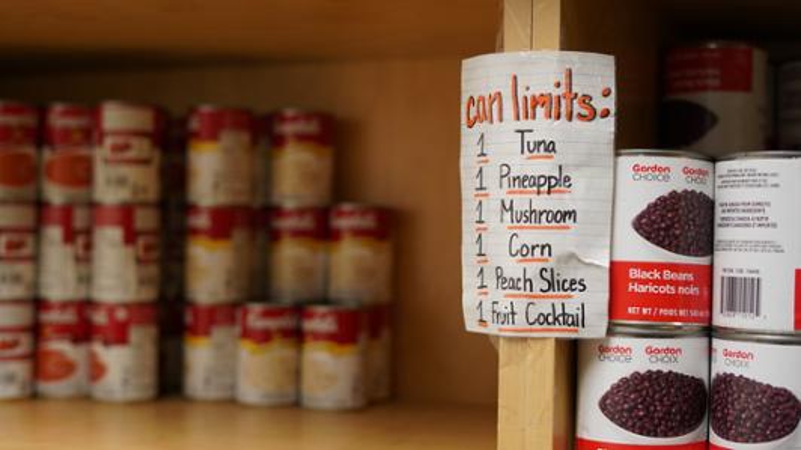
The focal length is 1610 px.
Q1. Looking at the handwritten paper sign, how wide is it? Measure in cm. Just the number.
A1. 11

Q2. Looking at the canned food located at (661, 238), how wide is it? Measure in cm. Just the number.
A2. 7

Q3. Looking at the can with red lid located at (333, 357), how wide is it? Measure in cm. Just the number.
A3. 6

